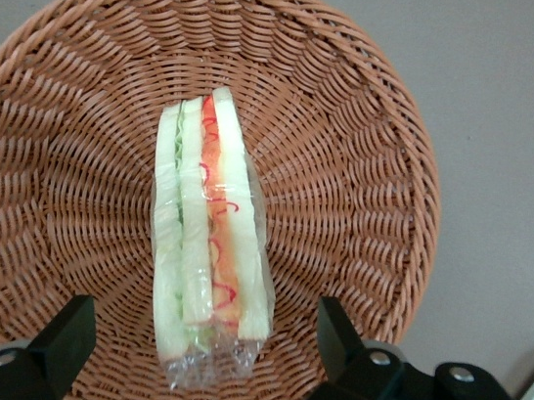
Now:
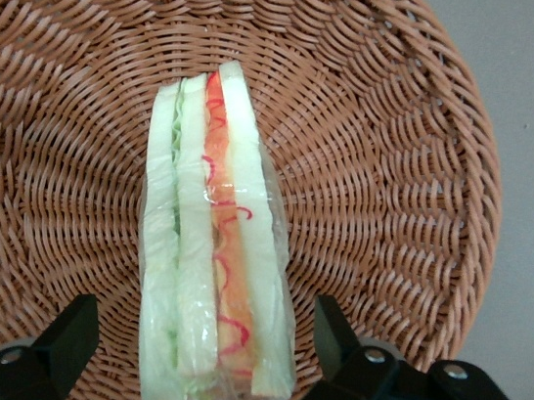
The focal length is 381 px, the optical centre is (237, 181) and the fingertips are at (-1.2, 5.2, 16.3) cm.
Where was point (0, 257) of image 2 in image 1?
[27, 251]
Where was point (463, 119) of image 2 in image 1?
[406, 134]
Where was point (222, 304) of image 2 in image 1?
[215, 273]
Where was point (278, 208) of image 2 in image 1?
[259, 203]
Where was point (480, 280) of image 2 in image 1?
[425, 262]
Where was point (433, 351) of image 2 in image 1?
[390, 323]
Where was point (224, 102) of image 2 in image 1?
[216, 120]
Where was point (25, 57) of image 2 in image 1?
[54, 83]
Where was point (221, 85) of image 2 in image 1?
[214, 106]
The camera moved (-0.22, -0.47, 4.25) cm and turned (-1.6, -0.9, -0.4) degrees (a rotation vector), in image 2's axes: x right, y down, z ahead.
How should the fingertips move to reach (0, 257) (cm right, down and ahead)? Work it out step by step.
In image 1: (27, 251)
Lens distortion: small
Corrected for the turn = (27, 251) rotated by (1.6, 0.9, 0.4) degrees = (35, 238)
Disparity in x = 35 - 0 = 35 px
Pixels from centre = 35 - 237 = -202 px
Depth = (focal length * move right - pixels from centre * move ahead) / disparity = (381 * (-0.22) - (-202) * 4.25) / 35 = (-83.82 - (-858.5)) / 35 = 774.68 / 35 = 22.1 cm
Right of the camera: about -13.9 cm
Down from the camera: about 4.5 cm
Offset = (right, down, depth) - fingertips = (-13.9, 4.5, 22.1) - (-1.2, 5.2, 16.3) = (-12.7, -0.7, 5.8) cm
If I closed now, would that point be between the fingertips? no
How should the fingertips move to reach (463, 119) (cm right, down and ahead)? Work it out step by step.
In image 1: (406, 134)
Lens distortion: small
Corrected for the turn = (406, 134) rotated by (1.6, 0.9, 0.4) degrees = (414, 124)
Disparity in x = 414 - 463 = -49 px
Pixels from centre = 414 - 237 = 177 px
Depth = (focal length * move right - pixels from centre * move ahead) / disparity = (381 * (-0.22) - 177 * 4.25) / (-49) = (-83.82 - 752.25) / (-49) = -836.07 / (-49) = 17.1 cm
Right of the camera = (x - centre x) * depth / focal length = (463 - 237) * 17.1 / 381 = 10.1 cm
Down from the camera = (y - centre y) * depth / focal length = (119 - 181) * 17.1 / 381 = -2.8 cm
Offset = (right, down, depth) - fingertips = (10.1, -2.8, 17.1) - (-1.2, 5.2, 16.3) = (11.3, -8.0, 0.8) cm
If I closed now, would that point be between the fingertips? no
